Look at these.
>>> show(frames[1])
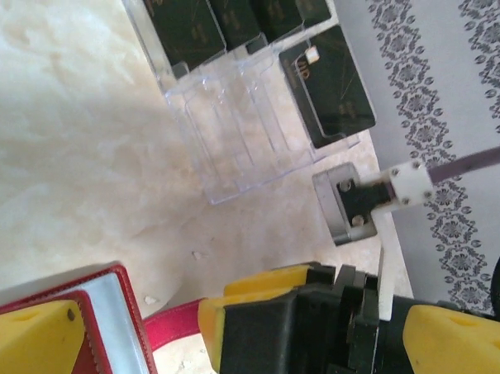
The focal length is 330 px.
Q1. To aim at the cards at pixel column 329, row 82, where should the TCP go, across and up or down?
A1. About 7.1 centimetres to the right and 4.2 centimetres up.

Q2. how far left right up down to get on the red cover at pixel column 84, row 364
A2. Shift 8.5 centimetres to the left and 8.3 centimetres down.

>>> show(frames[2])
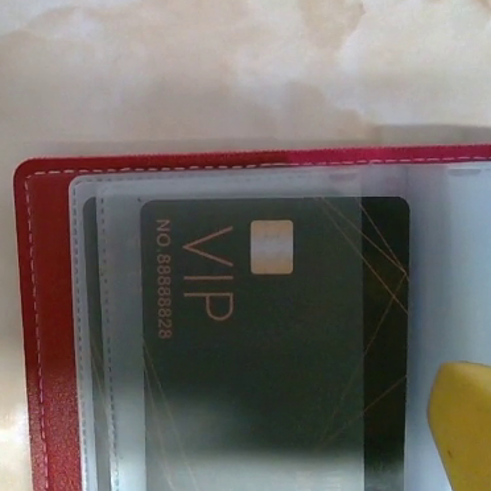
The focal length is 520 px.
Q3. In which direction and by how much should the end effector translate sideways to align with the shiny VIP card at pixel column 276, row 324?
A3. Maybe 2.2 centimetres to the right.

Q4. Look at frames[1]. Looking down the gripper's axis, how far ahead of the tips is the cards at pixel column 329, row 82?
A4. 21.5 centimetres along the approach axis.

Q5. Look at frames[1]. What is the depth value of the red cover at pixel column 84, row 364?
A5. Maybe 17.3 centimetres.

